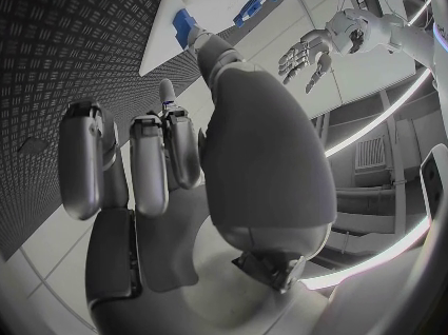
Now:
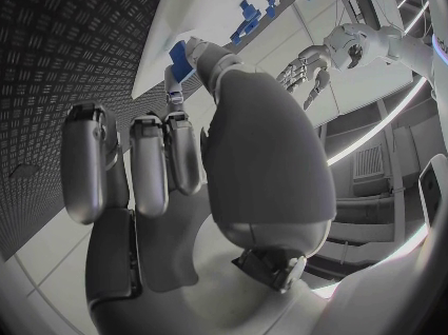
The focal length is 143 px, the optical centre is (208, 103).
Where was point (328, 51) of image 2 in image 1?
[329, 35]
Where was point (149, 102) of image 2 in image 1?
[156, 80]
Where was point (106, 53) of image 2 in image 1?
[120, 23]
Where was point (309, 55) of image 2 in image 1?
[311, 39]
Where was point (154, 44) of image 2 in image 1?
[163, 17]
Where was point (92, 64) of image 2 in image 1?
[106, 33]
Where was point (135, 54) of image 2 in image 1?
[145, 27]
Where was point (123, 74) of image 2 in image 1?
[133, 48]
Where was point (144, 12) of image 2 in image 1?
out of view
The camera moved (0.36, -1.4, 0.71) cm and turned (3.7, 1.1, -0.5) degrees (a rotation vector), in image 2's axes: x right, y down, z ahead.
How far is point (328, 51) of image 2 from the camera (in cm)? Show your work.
Same point in image 1: (329, 35)
Lens distortion: too large to triangulate
Depth ≈ 30.9 cm
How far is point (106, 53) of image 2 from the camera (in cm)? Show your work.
Same point in image 1: (120, 23)
Lens distortion: too large to triangulate
Depth ≈ 7.8 cm
